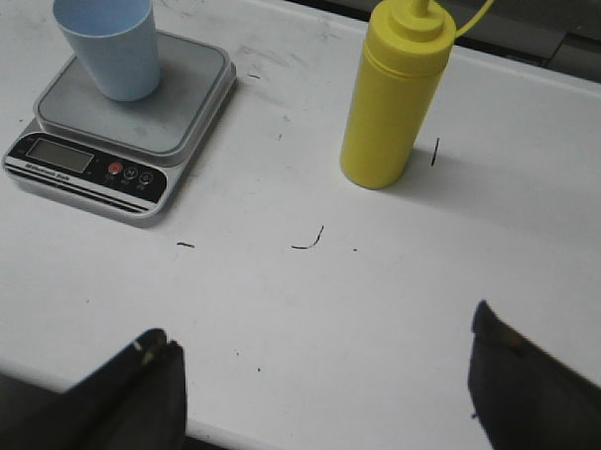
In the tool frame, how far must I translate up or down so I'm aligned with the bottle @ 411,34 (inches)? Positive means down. -3.0
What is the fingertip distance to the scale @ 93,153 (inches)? 15.3
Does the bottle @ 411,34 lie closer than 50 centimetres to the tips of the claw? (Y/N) Y.
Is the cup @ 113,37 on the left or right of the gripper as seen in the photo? left
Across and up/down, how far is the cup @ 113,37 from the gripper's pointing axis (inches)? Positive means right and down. (-6.2, -2.9)
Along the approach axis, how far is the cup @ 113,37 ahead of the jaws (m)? 0.300
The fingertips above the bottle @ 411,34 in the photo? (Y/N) N.
